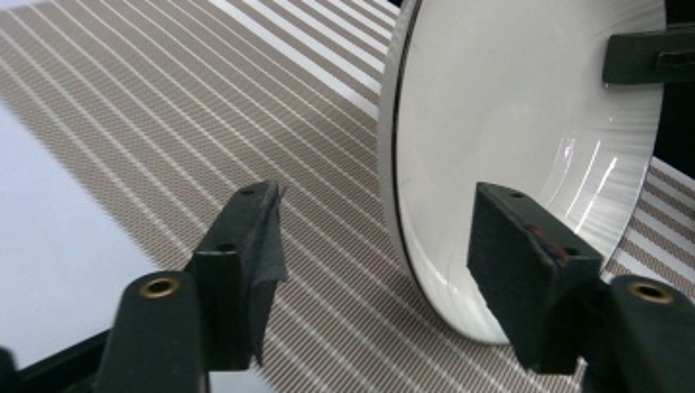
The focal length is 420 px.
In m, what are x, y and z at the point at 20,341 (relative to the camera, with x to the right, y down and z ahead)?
(-0.114, 0.050, 0.141)

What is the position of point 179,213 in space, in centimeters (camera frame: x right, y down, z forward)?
(-7.6, 0.8, 18.7)

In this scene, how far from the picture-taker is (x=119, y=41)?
0.826 feet

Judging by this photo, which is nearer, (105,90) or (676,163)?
(105,90)

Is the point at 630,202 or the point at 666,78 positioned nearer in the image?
the point at 666,78

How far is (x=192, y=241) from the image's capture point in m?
0.181

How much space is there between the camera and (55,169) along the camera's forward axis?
0.187 metres

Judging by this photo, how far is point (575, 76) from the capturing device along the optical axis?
21.1 centimetres

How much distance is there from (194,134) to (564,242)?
0.624 feet

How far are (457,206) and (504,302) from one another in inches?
3.89

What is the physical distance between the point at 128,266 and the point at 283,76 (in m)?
0.152

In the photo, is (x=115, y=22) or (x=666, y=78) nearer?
(x=666, y=78)

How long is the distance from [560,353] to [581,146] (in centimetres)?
18.0

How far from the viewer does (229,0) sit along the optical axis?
0.310 m

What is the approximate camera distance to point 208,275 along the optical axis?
70 millimetres

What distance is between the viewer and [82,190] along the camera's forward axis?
0.602ft

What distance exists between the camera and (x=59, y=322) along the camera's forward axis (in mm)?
148

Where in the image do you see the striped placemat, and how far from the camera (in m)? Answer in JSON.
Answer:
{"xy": [165, 109], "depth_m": 0.226}
